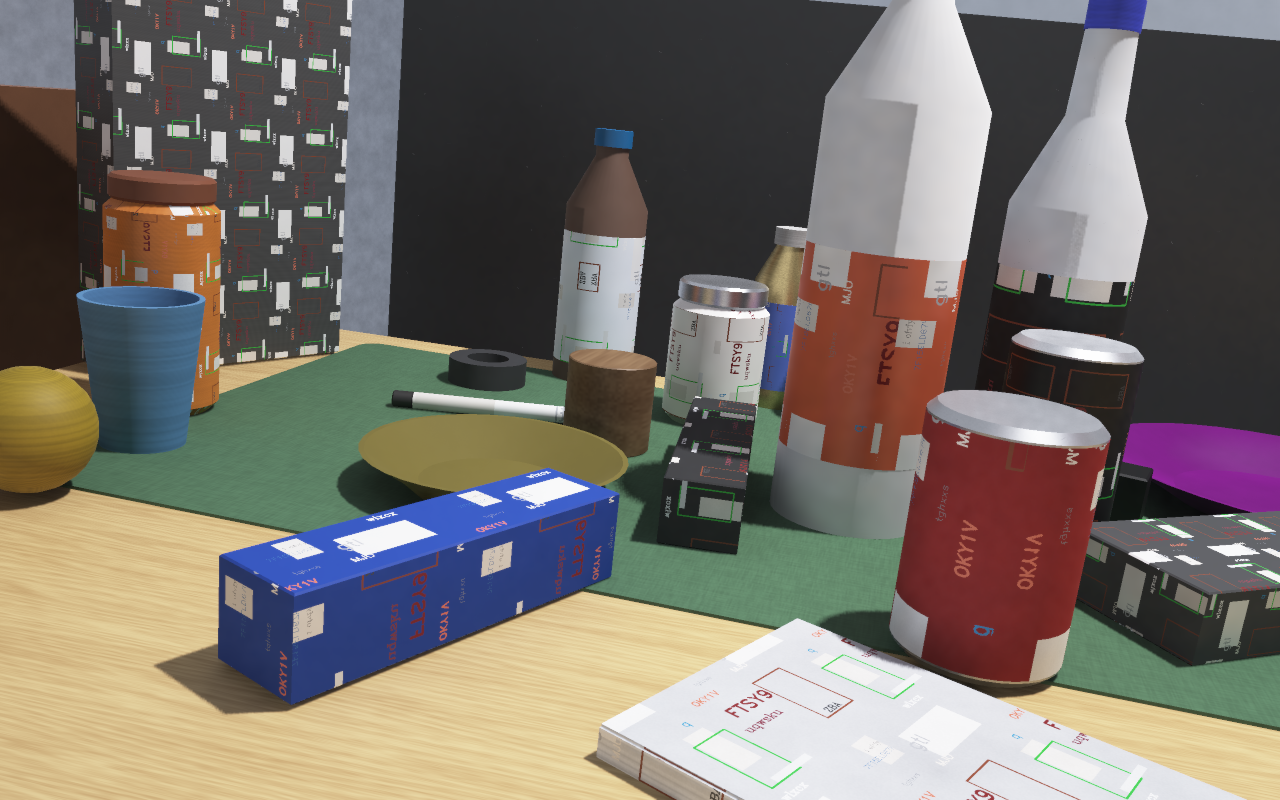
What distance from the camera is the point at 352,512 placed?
580 mm

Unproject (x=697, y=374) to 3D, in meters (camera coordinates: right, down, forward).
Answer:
(0.041, -0.018, 0.794)

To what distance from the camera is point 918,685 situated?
17.18 inches

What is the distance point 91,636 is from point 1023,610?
36.5 cm

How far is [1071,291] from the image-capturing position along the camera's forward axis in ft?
2.052

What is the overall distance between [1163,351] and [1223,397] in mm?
79

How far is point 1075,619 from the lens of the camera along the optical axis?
542 mm

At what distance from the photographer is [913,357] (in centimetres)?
59.8

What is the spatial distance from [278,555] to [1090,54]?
0.500 m

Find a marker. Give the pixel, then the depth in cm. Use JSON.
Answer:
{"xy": [477, 406], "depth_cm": 77.7}

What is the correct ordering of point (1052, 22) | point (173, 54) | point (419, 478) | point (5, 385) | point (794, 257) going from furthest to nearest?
point (1052, 22) → point (794, 257) → point (173, 54) → point (419, 478) → point (5, 385)

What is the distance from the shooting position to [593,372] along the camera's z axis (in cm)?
70.5

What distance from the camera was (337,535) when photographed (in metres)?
0.439

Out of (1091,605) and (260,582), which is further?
(1091,605)

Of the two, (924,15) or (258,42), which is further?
(258,42)

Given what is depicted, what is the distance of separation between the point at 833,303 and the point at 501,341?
2.602 feet

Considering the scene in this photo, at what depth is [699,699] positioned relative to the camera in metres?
0.408

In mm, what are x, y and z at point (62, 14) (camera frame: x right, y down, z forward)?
(-1950, -1302, 3807)
